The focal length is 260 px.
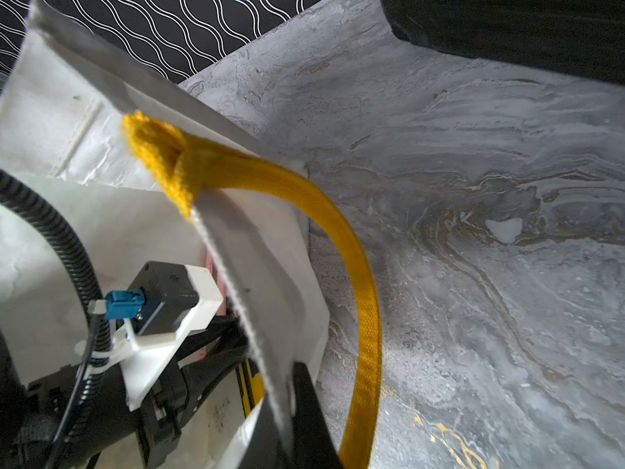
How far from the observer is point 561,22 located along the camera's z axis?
0.164 metres

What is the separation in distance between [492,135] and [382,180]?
0.091 meters

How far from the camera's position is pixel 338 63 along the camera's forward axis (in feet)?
1.044

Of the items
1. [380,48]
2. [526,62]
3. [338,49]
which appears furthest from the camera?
[338,49]

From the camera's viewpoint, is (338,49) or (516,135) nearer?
(516,135)

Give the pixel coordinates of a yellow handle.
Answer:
(359, 284)

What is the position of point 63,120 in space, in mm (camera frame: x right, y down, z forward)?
(-135, -57, 131)

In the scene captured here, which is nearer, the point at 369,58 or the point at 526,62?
the point at 526,62

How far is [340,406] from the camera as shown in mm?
238

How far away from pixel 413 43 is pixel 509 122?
10.7cm

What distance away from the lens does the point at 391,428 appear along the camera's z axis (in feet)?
0.708

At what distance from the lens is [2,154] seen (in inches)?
5.00

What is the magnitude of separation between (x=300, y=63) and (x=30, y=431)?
0.412 m

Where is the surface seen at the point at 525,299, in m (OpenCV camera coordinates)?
(0.145, 0.041, 0.193)

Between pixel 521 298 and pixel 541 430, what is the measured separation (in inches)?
2.94

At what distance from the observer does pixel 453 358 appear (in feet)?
0.674

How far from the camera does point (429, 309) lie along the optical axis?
219mm

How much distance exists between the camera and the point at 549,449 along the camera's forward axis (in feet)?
0.571
